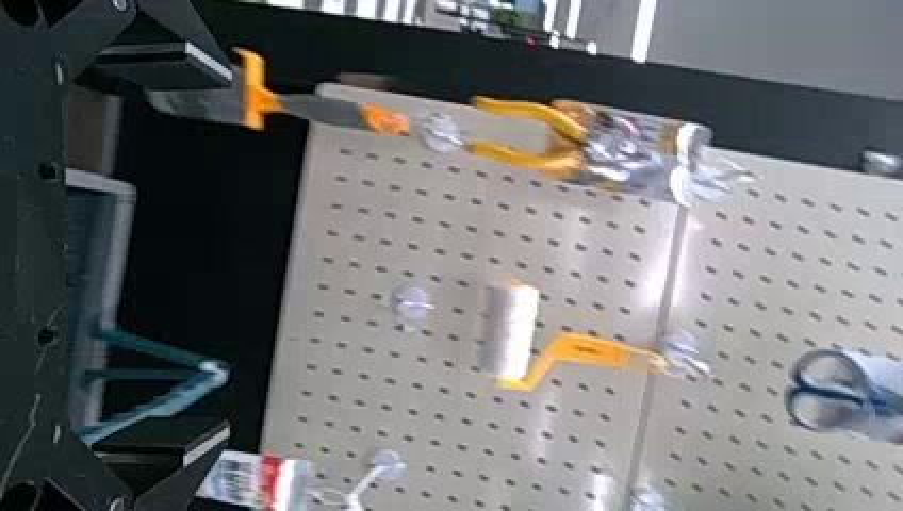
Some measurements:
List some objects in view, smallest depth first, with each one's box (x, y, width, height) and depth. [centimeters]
1. white paint roller: [479, 281, 60, 98]; 37.9 cm
2. blue scissors: [786, 349, 117, 83]; 39.1 cm
3. yellow handled pliers: [464, 96, 126, 83]; 39.4 cm
4. clear suction cup hook: [415, 113, 49, 40]; 46.4 cm
5. white pegboard: [639, 151, 264, 360]; 47.9 cm
6. clear suction cup hook: [662, 330, 49, 49]; 47.9 cm
7. clear suction cup hook: [392, 285, 42, 43]; 48.0 cm
8. white pegboard: [262, 85, 415, 426]; 48.7 cm

